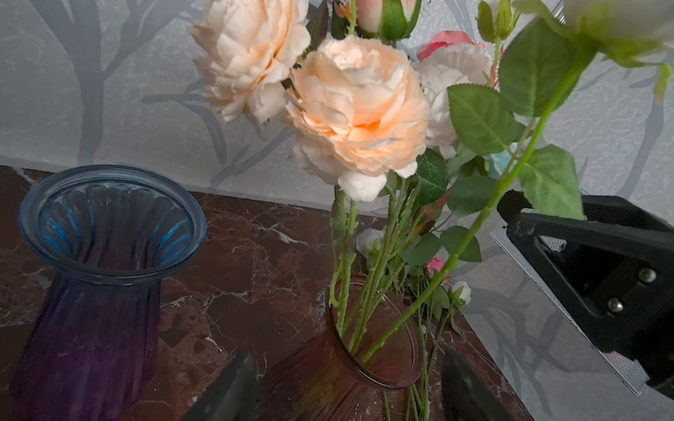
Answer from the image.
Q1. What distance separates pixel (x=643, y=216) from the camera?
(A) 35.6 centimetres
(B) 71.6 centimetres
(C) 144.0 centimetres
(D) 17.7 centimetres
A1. D

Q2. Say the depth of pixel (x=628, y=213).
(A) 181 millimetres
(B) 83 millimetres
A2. A

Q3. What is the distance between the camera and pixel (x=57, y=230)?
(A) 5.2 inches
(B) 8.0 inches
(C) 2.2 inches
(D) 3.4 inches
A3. B

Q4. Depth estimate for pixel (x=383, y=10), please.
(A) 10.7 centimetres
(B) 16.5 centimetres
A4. B

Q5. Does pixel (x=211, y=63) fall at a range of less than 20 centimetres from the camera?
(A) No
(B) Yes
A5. B

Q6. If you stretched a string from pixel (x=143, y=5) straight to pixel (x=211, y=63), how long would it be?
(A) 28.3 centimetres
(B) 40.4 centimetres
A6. B

